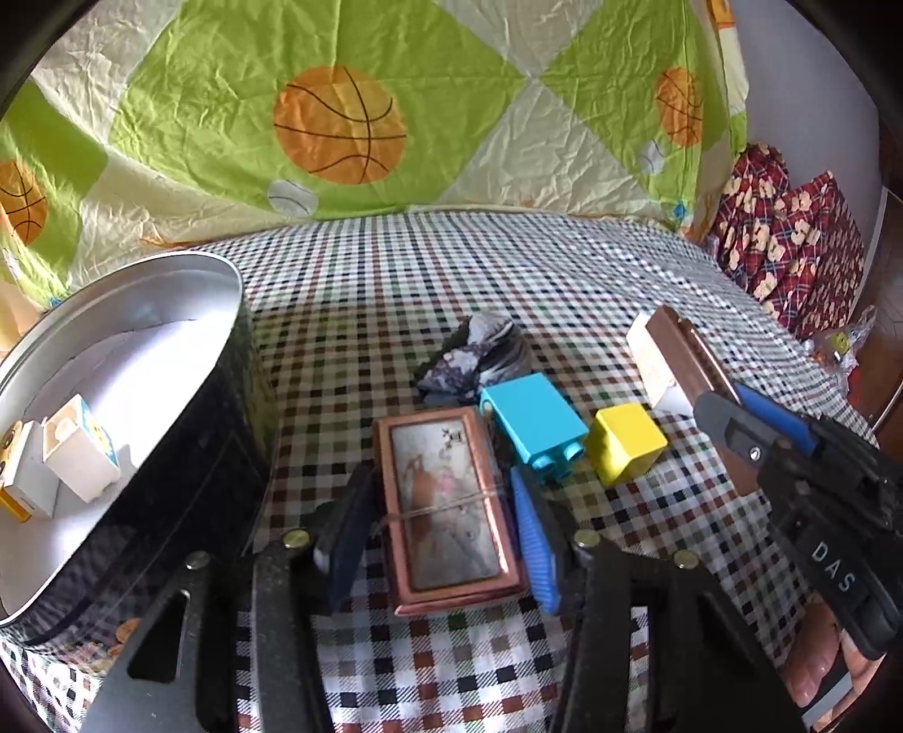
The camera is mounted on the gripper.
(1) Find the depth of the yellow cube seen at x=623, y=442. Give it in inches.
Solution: The yellow cube seen at x=623, y=442 sits about 5 inches away.
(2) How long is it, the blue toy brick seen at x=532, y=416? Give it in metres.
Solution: Looks like 0.05 metres.
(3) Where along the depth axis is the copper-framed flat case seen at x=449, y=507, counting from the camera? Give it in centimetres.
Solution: Roughly 11 centimetres from the viewpoint.
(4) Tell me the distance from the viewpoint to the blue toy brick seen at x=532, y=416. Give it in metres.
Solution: Looks like 0.13 metres.
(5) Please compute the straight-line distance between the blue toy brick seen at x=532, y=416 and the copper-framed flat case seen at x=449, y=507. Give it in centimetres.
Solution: ~5 centimetres
